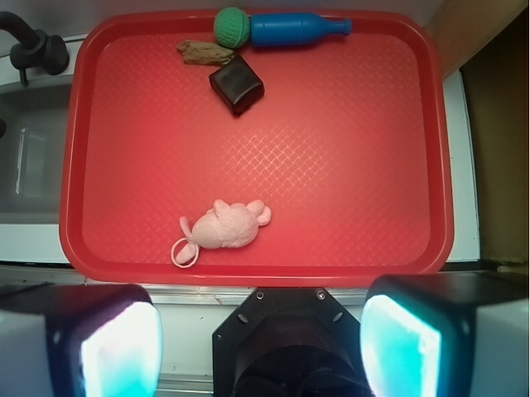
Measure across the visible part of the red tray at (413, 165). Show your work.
True span ≈ 40.5 cm
Opposite edges: (66, 148), (447, 148)
Span in pixels = 447 - 66 = 381 px
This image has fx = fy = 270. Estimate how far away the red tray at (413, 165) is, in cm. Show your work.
Distance from the camera = focal length × true span / span in pixels = 270 × 40.5 / 381 = 28.7 cm
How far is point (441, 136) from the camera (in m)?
0.274
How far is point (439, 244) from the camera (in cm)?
26.8
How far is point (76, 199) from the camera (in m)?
0.287
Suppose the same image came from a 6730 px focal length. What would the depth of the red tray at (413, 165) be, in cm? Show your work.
Distance from the camera = focal length × true span / span in pixels = 6730 × 40.5 / 381 = 715.4 cm
